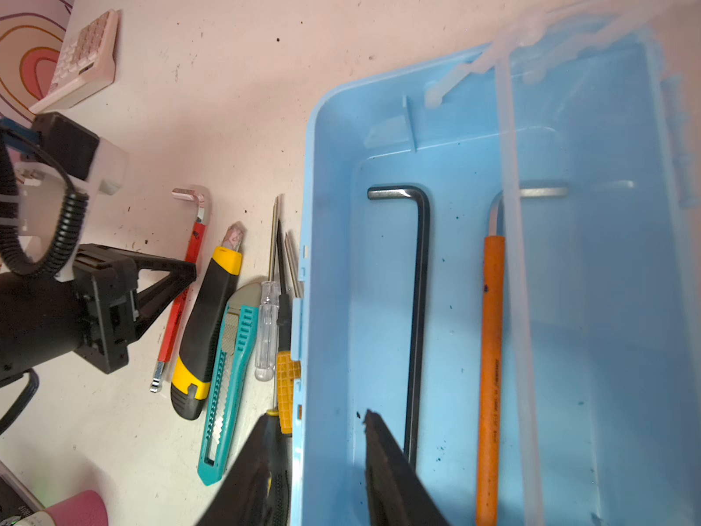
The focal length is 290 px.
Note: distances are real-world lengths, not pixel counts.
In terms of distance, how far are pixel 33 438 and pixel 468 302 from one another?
51.1 cm

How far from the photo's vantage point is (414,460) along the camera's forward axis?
0.642 ft

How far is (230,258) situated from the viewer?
0.829 ft

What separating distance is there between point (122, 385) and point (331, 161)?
12.12 inches

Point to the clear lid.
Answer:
[520,273]

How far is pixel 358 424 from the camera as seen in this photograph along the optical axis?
0.692ft

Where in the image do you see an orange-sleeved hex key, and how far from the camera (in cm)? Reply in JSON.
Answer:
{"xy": [490, 364], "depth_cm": 18.7}

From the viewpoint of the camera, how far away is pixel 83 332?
0.172 metres

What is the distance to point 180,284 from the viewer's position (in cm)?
25.0

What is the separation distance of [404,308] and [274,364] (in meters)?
0.109

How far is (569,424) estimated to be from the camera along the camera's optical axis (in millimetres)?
181

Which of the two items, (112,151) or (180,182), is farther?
(180,182)

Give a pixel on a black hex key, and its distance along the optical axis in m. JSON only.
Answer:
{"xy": [419, 296], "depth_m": 0.208}

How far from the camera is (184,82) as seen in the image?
32.5cm

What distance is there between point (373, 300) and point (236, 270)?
0.414 ft

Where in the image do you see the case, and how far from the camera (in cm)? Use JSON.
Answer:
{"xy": [592, 364], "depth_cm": 18.1}

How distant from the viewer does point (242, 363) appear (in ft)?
0.777

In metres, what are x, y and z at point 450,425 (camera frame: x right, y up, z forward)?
(0.061, -0.096, 0.196)

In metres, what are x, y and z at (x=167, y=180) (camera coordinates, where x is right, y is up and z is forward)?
(-0.208, 0.088, 0.309)

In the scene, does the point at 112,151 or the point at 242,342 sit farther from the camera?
the point at 242,342

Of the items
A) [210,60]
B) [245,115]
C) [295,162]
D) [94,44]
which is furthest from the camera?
[94,44]
